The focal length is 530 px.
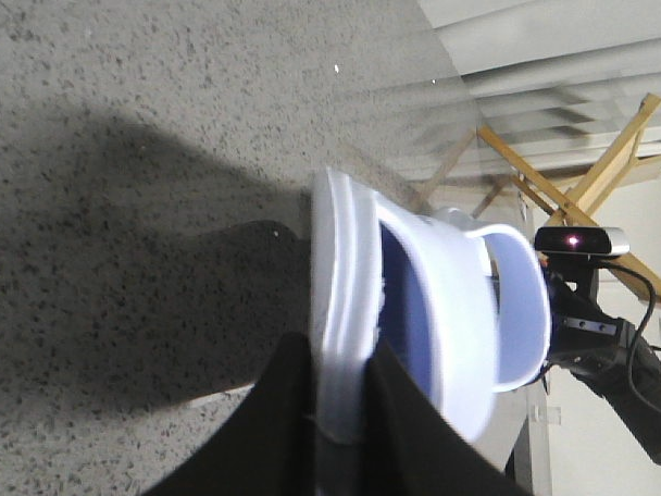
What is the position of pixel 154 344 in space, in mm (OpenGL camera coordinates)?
(-66, -36, -205)

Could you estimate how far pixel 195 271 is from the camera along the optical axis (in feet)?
0.746

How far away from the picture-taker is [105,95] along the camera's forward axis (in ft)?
0.614

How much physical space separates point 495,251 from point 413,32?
36.1 cm

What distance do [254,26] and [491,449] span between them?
0.735 m

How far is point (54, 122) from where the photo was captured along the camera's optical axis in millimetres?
169

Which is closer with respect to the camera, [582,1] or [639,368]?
[639,368]

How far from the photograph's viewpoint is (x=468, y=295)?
18.0 cm

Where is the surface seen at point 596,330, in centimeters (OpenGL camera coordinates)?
(19.6, -6.0, -40.0)

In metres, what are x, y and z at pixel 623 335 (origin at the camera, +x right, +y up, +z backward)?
(0.254, -0.075, -0.471)

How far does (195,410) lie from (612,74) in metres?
0.853

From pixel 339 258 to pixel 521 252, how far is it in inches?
8.31

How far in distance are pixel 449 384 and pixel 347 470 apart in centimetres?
6.6

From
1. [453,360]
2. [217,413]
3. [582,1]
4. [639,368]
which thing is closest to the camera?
[453,360]

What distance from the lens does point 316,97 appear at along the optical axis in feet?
1.127

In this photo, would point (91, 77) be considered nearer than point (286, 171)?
Yes

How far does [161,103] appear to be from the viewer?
21.3 cm

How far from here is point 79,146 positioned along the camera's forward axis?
177mm

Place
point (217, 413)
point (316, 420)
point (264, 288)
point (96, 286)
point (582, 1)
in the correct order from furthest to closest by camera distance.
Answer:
point (582, 1), point (264, 288), point (217, 413), point (96, 286), point (316, 420)

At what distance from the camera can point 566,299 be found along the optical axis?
0.426 m

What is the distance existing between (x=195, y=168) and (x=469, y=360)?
13.7cm

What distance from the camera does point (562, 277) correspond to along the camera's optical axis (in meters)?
0.458
